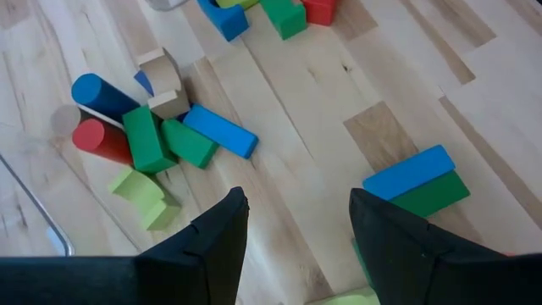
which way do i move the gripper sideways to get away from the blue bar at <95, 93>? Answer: Right
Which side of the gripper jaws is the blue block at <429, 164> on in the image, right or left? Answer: Right
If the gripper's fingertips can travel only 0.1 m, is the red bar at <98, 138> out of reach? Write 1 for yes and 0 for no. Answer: 1
